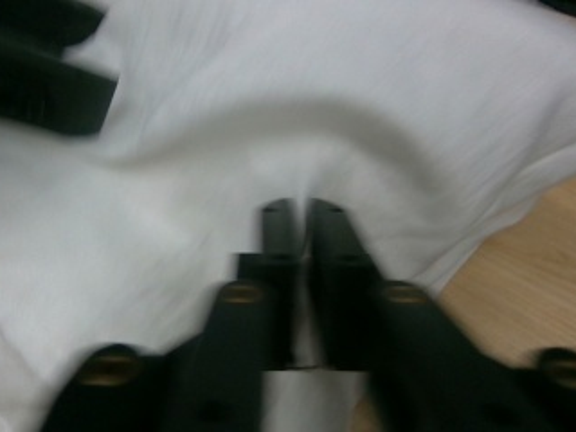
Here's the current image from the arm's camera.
I want to know how far the spot at pixel (218, 189) is from the camera.

Approximately 188 mm

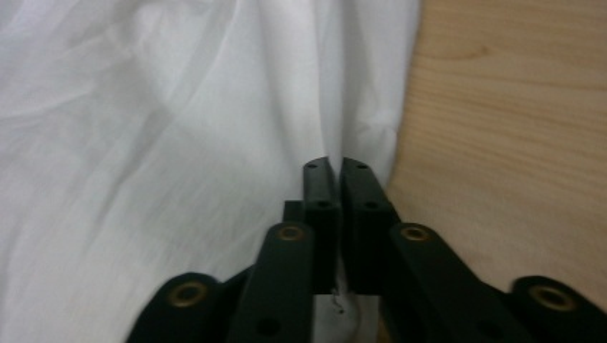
I want to know how far the spot at pixel (275, 110) is from the camera.

Approximately 149 mm

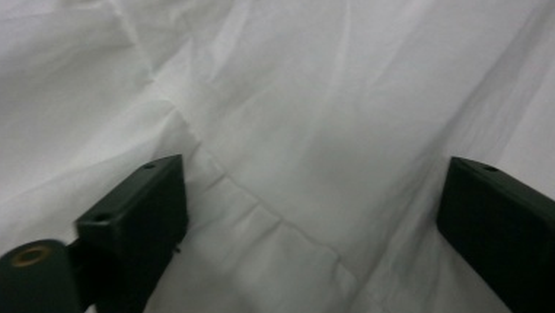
I want to know how far the spot at pixel (520, 246) is from the camera.

Approximately 76 mm

